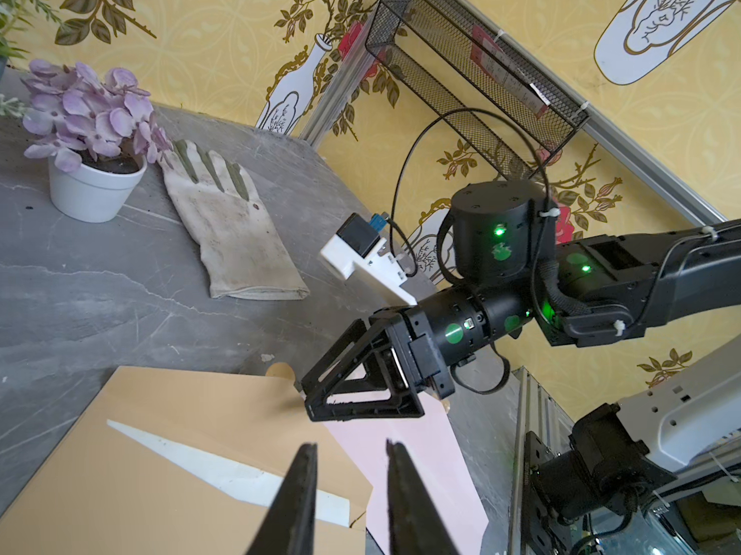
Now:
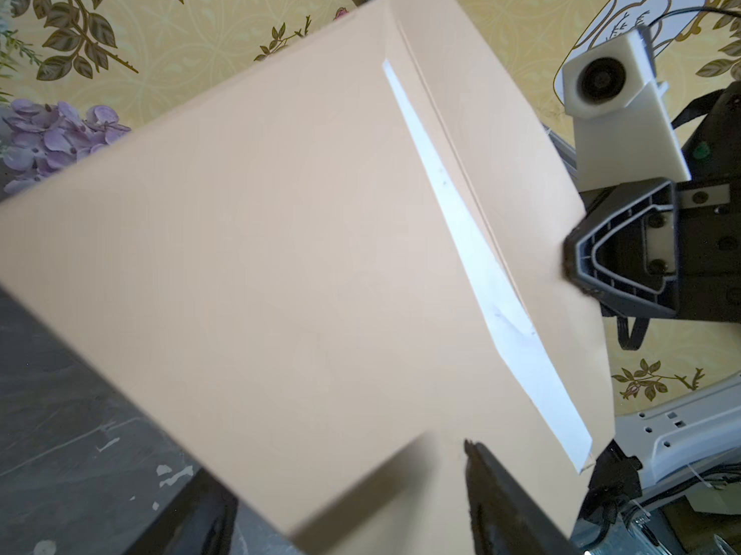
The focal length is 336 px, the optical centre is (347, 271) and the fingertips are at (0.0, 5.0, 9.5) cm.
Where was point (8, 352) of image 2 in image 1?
[33, 319]
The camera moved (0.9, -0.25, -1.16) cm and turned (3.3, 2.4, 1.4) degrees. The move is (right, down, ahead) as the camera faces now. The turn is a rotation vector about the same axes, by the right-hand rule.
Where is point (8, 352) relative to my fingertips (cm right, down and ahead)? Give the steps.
Same point in image 1: (33, 319)
Lens distortion: small
Without the rotation = (33, 319) rotated by (-3.3, -2.4, -1.4) degrees = (3, 350)
Shift in x = 3 - 8 = -5 px, too small to triangulate
Depth by eye ≈ 22.2 cm
Right of the camera ≈ -22.5 cm
Down from the camera ≈ 5.0 cm
From the fingertips = (right, down, depth) - fingertips = (-22.5, 5.0, 22.2) - (0.0, 5.0, 9.5) = (-22.5, 0.0, 12.7) cm
Is that point where the fingertips would close? no
